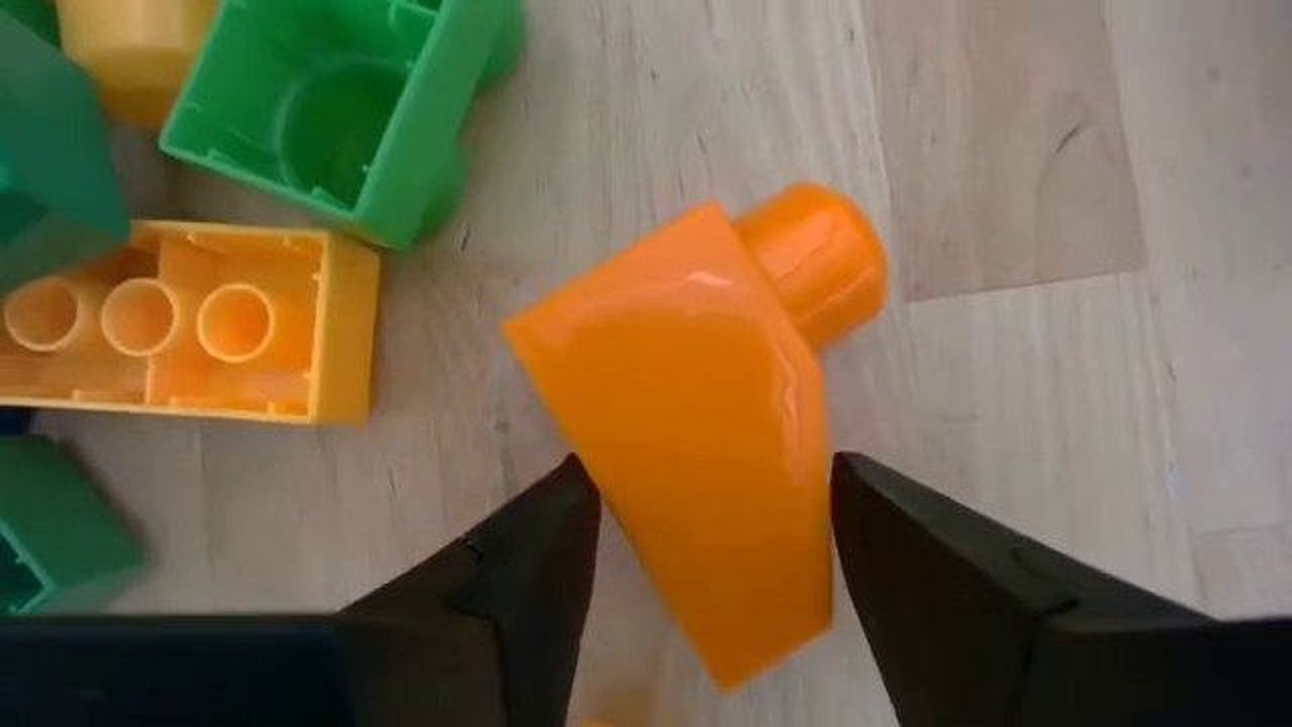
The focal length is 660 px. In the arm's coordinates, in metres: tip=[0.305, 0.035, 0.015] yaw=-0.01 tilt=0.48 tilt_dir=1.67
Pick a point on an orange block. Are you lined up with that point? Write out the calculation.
Orange block: at (697, 437)
Going straight down, the gripper lands at: (712, 478)
Error right in the image ≈ -0.003 m
Error up in the image ≈ 0.007 m
Image right, in the arm's axes = (cos(yaw), sin(yaw)) = (cos(-0.01), sin(-0.01)) = (1.000, -0.010)
Image up, in the arm's axes = (-sin(yaw), cos(yaw)) = (0.010, 1.000)
Move = error right * image right + error up * image up = -0.003 * (1.000, -0.010) + 0.007 * (0.010, 1.000) = (-0.003, 0.007) m
Goal = tip + move = (0.305, 0.035) + (-0.003, 0.007) = (0.302, 0.042) m
Length of the move = sqrt((-0.003)^2 + 0.007^2) = 0.008 m
Lined up (within 0.02 m)? 0.008 < 0.02, so yes
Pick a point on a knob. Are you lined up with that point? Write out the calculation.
Knob: at (818, 253)
Going straight down, the gripper lands at: (712, 478)
Error right in the image ≈ 0.016 m
Error up in the image ≈ 0.035 m
Image right, in the arm's axes = (cos(yaw), sin(yaw)) = (cos(-0.01), sin(-0.01)) = (1.000, -0.010)
Image up, in the arm's axes = (-sin(yaw), cos(yaw)) = (0.010, 1.000)
Move = error right * image right + error up * image up = 0.016 * (1.000, -0.010) + 0.035 * (0.010, 1.000) = (0.016, 0.035) m
Goal = tip + move = (0.305, 0.035) + (0.016, 0.035) = (0.321, 0.070) m
Length of the move = sqrt(0.016^2 + 0.035^2) = 0.038 m
Lined up (within 0.02 m)? 0.038 >= 0.02, so no
